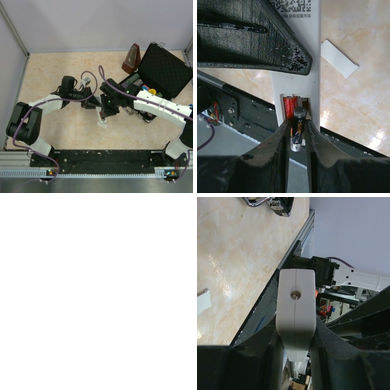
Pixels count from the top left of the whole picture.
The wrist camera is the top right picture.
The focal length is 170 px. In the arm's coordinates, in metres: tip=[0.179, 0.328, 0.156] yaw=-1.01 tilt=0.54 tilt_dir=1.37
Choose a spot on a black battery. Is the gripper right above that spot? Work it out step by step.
Black battery: pixel (297, 130)
Spot straight below the gripper: (336, 70)
Offset right in the picture ~ 0.004 m
Offset up in the picture ~ -0.001 m
Picture right, in the arm's axes = (cos(yaw), sin(yaw)) = (cos(-1.01), sin(-1.01)) = (0.532, -0.847)
Picture up, in the arm's axes = (-sin(yaw), cos(yaw)) = (0.847, 0.532)
Move = offset right * picture right + offset up * picture up = 0.004 * (0.532, -0.847) + (-0.001) * (0.847, 0.532) = (0.001, -0.004) m
New position = tip + move = (0.179, 0.328) + (0.001, -0.004) = (0.180, 0.324) m
Length of the move = sqrt(0.001**2 + (-0.004)**2) = 0.004 m
Lined up (within 0.02 m)? 0.004 < 0.02, so yes
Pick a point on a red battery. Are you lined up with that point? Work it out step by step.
Red battery: pixel (289, 107)
Spot straight below the gripper: (336, 70)
Offset right in the picture ~ -0.003 m
Offset up in the picture ~ 0.017 m, after correcting for the viewing angle (in raw pixels, the point is below the landing spot)
Picture right, in the arm's axes = (cos(yaw), sin(yaw)) = (cos(-1.01), sin(-1.01)) = (0.532, -0.847)
Picture up, in the arm's axes = (-sin(yaw), cos(yaw)) = (0.847, 0.532)
Move = offset right * picture right + offset up * picture up = -0.003 * (0.532, -0.847) + 0.017 * (0.847, 0.532) = (0.013, 0.012) m
New position = tip + move = (0.179, 0.328) + (0.013, 0.012) = (0.192, 0.340) m
Length of the move = sqrt(0.013**2 + 0.012**2) = 0.018 m
Lined up (within 0.02 m)? 0.018 < 0.02, so yes
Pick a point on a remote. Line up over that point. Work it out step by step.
Remote: pixel (314, 60)
Spot straight below the gripper: (336, 70)
Offset right in the picture ~ 0.015 m, after correcting for the viewing angle (in raw pixels, the point is left of the landing spot)
Offset up in the picture ~ 0.058 m
Picture right, in the arm's axes = (cos(yaw), sin(yaw)) = (cos(-1.01), sin(-1.01)) = (0.532, -0.847)
Picture up, in the arm's axes = (-sin(yaw), cos(yaw)) = (0.847, 0.532)
Move = offset right * picture right + offset up * picture up = 0.015 * (0.532, -0.847) + 0.058 * (0.847, 0.532) = (0.057, 0.018) m
New position = tip + move = (0.179, 0.328) + (0.057, 0.018) = (0.236, 0.346) m
Length of the move = sqrt(0.057**2 + 0.018**2) = 0.060 m
Already lined up (within 0.02 m)? 0.060 >= 0.02, so no
